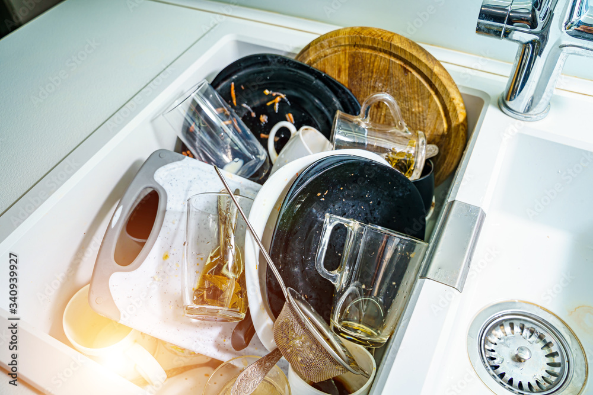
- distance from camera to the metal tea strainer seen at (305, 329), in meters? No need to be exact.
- Roughly 0.35 m.
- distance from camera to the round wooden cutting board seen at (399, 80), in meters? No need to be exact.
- Roughly 0.51 m.
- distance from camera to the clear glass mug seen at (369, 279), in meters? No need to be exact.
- Roughly 0.39 m.
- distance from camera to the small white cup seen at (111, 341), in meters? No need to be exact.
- Roughly 0.43 m.
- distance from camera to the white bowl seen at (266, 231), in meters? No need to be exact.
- Roughly 0.42 m.
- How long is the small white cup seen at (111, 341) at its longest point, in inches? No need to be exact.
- Roughly 4 in.
